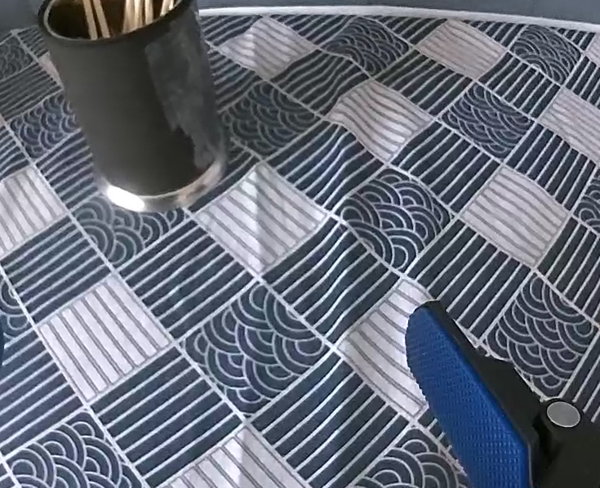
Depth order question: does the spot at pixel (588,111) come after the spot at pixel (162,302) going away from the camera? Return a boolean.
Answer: true
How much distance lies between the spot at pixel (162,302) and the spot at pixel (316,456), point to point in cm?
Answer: 15.2
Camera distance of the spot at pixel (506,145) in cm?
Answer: 42.3
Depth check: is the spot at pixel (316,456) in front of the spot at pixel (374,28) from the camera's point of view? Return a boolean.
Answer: true
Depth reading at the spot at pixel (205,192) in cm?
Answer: 39.6
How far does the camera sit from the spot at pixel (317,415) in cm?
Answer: 30.8
